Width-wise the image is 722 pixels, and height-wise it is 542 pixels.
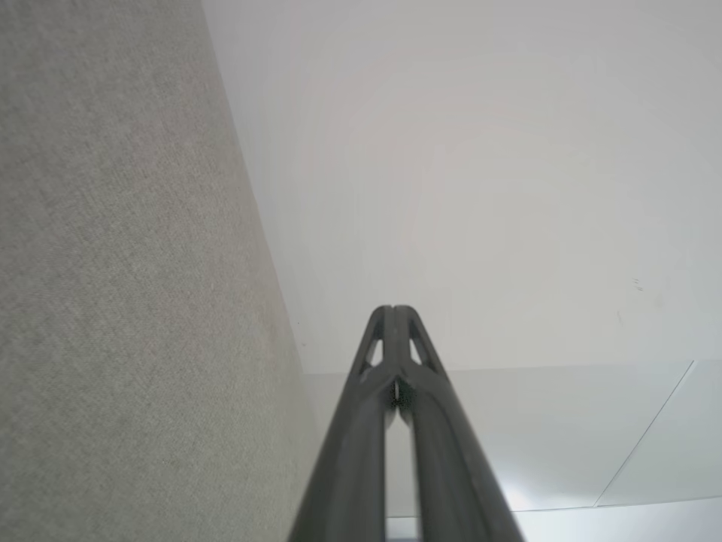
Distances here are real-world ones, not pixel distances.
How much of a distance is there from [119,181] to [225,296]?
0.433ft

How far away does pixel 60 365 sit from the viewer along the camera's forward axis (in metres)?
0.163

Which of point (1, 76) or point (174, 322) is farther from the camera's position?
point (174, 322)

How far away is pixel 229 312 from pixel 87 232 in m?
0.151

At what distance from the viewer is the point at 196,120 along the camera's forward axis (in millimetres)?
281

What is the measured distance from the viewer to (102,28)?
18.9 cm

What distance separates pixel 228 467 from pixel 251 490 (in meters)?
0.063

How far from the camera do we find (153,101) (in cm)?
22.9

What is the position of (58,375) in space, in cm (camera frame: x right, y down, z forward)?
(-12.6, 4.3, 16.2)

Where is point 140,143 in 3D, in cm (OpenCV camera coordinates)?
(-12.5, -7.2, 21.6)

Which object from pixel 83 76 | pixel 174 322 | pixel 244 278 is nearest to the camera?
pixel 83 76

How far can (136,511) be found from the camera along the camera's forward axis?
0.206 metres

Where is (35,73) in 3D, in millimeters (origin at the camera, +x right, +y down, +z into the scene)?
(-132, -80, 152)

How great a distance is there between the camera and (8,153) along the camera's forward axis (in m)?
0.142

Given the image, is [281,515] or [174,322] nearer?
[174,322]

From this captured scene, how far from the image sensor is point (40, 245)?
15.5 cm

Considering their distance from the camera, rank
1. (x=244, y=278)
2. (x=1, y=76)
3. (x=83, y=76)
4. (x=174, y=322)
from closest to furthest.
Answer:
1. (x=1, y=76)
2. (x=83, y=76)
3. (x=174, y=322)
4. (x=244, y=278)

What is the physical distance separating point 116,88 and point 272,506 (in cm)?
40.4

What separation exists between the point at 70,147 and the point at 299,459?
18.92 inches

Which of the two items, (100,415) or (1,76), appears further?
(100,415)

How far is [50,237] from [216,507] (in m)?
0.231

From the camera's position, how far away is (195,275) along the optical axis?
267mm

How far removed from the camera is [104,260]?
7.37 inches
